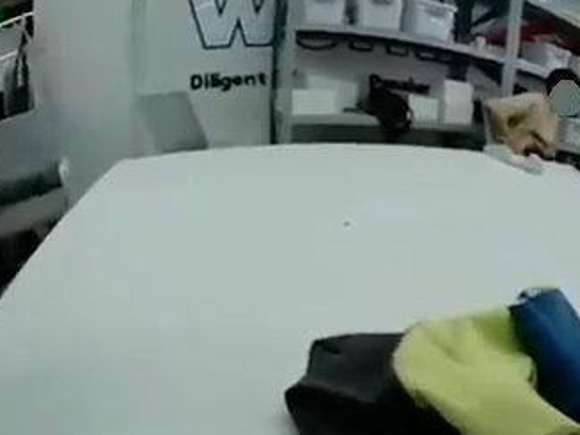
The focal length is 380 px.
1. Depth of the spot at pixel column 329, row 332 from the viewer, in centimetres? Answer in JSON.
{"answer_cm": 31.9}
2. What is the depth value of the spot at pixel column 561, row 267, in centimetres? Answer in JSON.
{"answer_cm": 43.8}
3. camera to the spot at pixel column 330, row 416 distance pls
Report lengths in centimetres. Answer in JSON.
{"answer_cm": 20.6}
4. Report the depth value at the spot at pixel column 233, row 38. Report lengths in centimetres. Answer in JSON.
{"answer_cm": 242.4}
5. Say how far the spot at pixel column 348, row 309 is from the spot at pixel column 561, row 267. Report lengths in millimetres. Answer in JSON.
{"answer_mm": 346}
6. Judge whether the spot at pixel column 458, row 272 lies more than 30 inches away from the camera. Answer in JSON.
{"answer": false}
